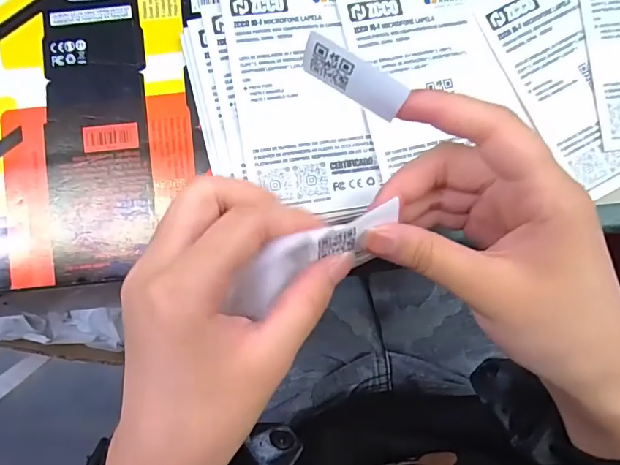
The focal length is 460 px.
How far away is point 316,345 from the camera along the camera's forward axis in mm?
399

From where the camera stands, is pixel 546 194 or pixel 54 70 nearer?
pixel 546 194

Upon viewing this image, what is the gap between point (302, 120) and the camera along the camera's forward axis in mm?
231

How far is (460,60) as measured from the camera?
24.7 centimetres

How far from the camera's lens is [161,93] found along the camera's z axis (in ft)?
0.833

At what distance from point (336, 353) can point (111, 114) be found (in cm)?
26.2

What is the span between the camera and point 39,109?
0.251m

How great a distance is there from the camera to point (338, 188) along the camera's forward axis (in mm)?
231

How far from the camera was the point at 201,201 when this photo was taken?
168 millimetres

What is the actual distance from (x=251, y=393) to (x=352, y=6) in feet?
0.629

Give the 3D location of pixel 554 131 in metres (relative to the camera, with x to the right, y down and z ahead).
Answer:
(0.129, -0.053, 0.252)

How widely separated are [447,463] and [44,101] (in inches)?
11.52

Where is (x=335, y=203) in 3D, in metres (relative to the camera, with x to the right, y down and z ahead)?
(0.013, -0.014, 0.230)

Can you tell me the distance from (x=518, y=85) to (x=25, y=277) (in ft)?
0.939

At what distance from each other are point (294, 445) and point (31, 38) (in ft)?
0.850

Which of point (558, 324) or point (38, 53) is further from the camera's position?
point (38, 53)

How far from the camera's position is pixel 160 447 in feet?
0.501

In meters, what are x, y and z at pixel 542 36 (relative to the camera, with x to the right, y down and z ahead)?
(0.123, -0.104, 0.253)

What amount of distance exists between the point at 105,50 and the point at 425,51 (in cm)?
17.5

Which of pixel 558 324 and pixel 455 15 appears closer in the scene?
pixel 558 324

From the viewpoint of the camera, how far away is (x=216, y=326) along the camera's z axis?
0.152 metres
